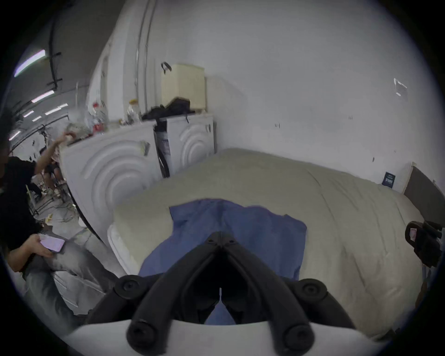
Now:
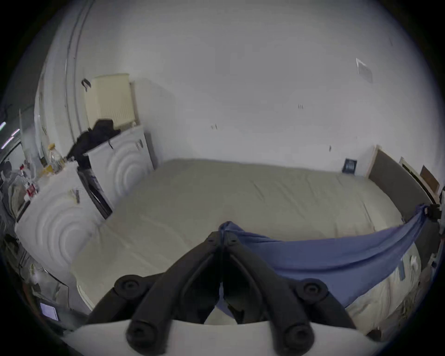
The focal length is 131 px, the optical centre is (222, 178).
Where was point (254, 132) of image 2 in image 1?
[312, 135]
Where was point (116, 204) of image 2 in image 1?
[177, 170]
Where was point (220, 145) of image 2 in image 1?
[281, 142]
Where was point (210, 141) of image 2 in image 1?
[273, 137]
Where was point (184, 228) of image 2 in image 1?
[256, 193]
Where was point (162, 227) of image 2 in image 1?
[234, 190]
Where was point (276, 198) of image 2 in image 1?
[331, 187]
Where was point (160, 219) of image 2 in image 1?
[231, 184]
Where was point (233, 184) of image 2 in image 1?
[294, 172]
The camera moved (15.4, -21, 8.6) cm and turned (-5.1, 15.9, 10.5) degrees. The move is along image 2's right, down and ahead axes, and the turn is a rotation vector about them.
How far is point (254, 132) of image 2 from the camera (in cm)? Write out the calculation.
Match in image 1: (312, 135)
Lens distortion: too large to triangulate
Estimated depth ≈ 91.8 cm
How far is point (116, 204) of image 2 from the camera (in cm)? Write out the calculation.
Match in image 1: (177, 170)
Lens distortion: too large to triangulate
Estimated depth ≈ 69.6 cm
